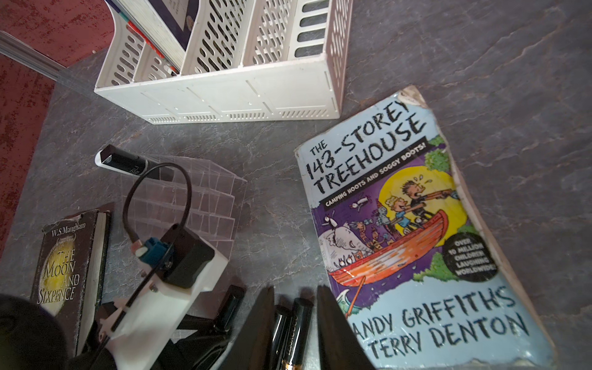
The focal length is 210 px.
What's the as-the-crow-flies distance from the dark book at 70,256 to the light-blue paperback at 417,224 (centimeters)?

48 cm

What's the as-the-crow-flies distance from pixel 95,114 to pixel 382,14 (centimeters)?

57 cm

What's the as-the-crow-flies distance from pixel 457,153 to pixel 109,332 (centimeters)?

31 cm

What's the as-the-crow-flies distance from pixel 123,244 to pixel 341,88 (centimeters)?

38 cm

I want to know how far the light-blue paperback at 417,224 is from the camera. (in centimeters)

17 cm

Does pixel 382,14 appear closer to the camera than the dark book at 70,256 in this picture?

yes

